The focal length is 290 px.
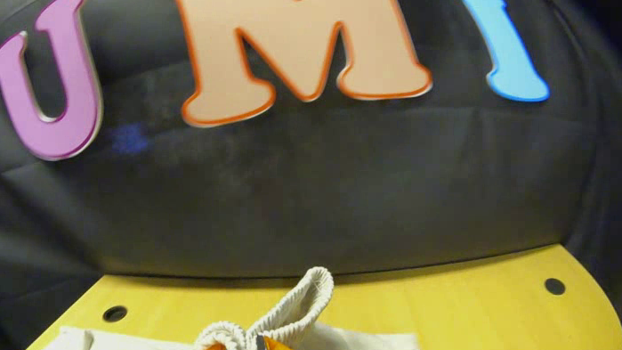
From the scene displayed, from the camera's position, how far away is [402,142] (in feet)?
1.087

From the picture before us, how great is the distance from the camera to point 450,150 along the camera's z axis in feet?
1.105

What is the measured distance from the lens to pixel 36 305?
424 millimetres

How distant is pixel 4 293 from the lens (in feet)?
1.197

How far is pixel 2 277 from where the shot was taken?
367mm

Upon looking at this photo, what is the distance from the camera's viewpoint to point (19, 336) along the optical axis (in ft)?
1.119

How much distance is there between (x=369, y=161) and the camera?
0.343m

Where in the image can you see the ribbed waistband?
[294, 307]

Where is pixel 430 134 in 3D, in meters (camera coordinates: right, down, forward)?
(0.147, -0.059, 0.327)

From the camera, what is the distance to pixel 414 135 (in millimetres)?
328
